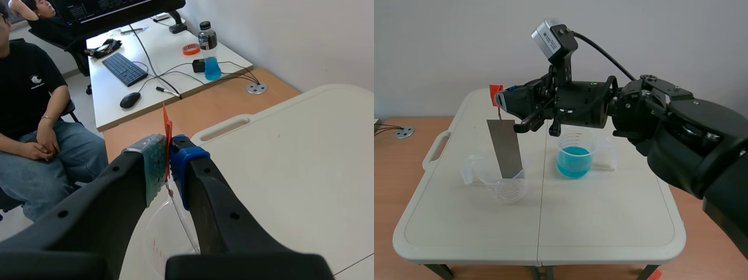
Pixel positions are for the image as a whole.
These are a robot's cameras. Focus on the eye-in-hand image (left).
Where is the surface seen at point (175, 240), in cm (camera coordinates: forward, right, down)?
(27.1, -1.8, 12.2)

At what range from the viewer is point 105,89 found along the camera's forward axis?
1.083m

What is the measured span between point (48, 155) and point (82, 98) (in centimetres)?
162.3

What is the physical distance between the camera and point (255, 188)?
33.4 centimetres

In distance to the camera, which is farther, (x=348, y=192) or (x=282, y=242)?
(x=348, y=192)

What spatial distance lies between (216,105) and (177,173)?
0.754 meters

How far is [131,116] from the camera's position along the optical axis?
903mm

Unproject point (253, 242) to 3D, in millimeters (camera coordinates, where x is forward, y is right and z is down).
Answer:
(56, 15, 25)

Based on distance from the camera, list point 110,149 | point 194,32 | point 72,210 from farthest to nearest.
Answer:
1. point 194,32
2. point 110,149
3. point 72,210

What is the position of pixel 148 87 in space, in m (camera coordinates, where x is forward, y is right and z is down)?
(1.014, -0.184, -0.228)

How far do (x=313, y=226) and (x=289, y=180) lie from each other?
7.0 cm

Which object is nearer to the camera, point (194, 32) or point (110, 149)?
point (110, 149)

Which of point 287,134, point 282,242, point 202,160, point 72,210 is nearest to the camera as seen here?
point 72,210

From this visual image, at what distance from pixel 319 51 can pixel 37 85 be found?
1227 mm

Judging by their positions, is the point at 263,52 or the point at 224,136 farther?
the point at 263,52

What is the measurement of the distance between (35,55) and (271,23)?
3.608 ft

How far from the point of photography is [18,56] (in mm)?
1058

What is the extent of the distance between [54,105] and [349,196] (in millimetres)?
1221

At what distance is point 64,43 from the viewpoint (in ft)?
7.044

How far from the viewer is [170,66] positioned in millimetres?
1110

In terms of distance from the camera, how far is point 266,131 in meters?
0.405

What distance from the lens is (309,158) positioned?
1.143ft

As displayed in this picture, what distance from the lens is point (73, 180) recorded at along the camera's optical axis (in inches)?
45.72
